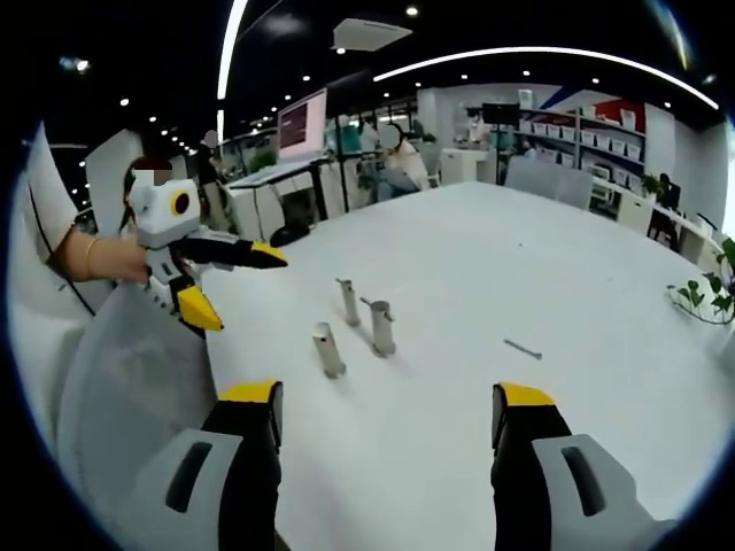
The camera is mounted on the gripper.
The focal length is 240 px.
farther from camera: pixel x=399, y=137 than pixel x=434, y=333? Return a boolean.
true
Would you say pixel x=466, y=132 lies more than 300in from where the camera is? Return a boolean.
false
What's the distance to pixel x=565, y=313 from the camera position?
10.8in
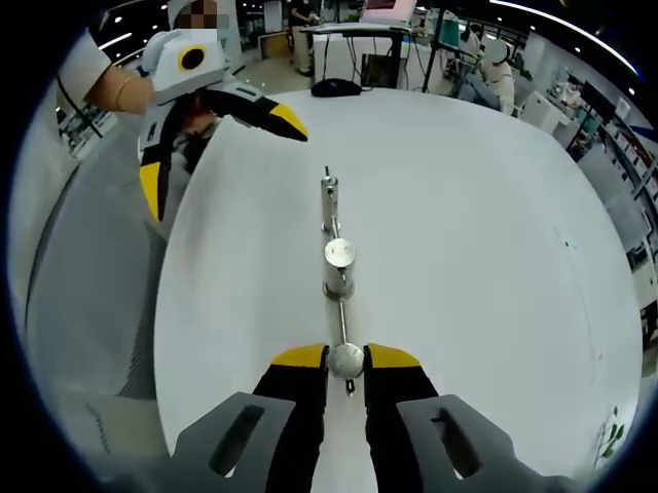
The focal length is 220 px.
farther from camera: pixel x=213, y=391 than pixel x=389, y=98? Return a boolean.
false
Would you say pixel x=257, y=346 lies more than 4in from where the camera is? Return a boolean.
true
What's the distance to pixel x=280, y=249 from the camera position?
8.0in
